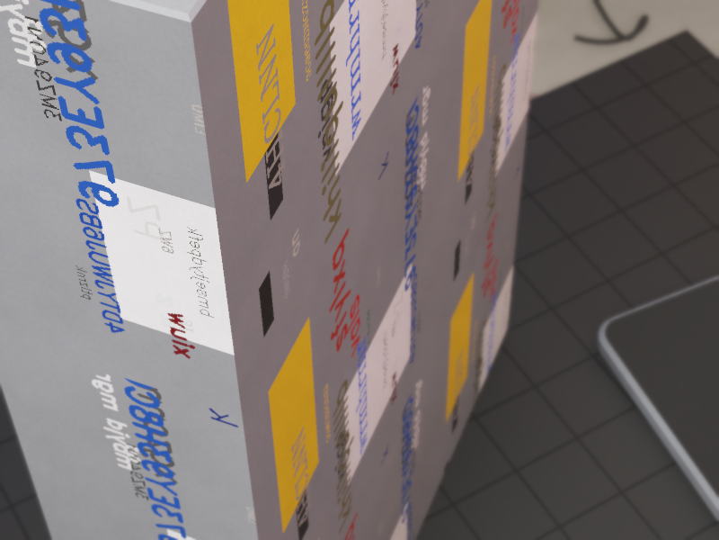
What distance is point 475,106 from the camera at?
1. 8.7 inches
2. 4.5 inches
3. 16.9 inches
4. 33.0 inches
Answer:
3
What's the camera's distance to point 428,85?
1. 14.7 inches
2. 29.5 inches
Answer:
1
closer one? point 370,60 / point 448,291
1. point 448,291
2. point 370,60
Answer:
2
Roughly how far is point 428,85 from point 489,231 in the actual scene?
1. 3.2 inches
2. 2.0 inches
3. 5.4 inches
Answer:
3
